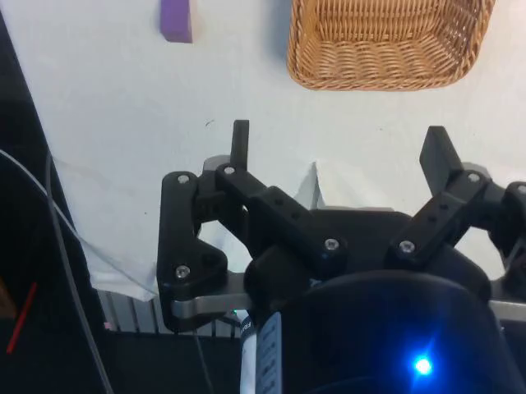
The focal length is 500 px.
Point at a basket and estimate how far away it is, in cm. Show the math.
Location: (348, 44)
Opposite edges: (289, 45), (480, 45)
Size in the image = 480 - 289 = 191 px
Physical size ≈ 19.0 cm
Distance = focal length · physical size / size in the image = 500 · 19.0 / 191 = 49.7 cm
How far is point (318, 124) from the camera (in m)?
0.651
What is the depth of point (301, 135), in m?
0.665
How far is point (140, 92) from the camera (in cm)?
62.5
